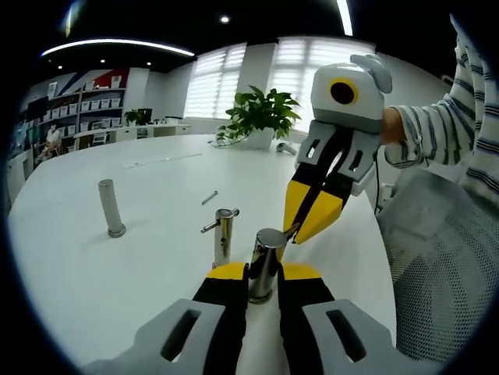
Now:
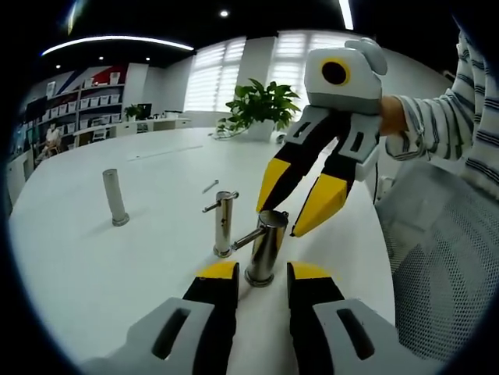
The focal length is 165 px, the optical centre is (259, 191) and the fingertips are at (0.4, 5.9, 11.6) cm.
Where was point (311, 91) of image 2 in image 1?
[318, 108]
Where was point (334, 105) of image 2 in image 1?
[340, 121]
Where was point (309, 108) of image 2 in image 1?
[316, 124]
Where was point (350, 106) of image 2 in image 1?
[354, 123]
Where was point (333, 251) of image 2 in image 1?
[333, 258]
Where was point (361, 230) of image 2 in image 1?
[362, 239]
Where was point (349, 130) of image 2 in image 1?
[350, 148]
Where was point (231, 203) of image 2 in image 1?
[231, 221]
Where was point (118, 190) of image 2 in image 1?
[114, 202]
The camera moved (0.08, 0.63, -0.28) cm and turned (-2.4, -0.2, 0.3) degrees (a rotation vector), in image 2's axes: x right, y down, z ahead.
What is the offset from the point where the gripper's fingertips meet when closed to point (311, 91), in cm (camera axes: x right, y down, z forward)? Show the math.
In image 1: (318, 108)
Lens distortion: too large to triangulate
Depth by eye: about 13.8 cm
Right of the camera: about 5.2 cm
Down from the camera: about -9.9 cm
From the fingertips = (right, down, depth) - fingertips = (5.2, -9.9, 13.8) - (0.4, 5.9, 11.6) = (4.8, -15.8, 2.2) cm
Would the fingertips close on that exact spot? no
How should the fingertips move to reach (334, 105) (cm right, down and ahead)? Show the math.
In image 1: (340, 121)
Lens distortion: too large to triangulate
Depth by eye: about 13.5 cm
Right of the camera: about 7.3 cm
Down from the camera: about -8.4 cm
From the fingertips = (right, down, depth) - fingertips = (7.3, -8.4, 13.5) - (0.4, 5.9, 11.6) = (6.9, -14.3, 1.9) cm
Would the fingertips close on that exact spot? no
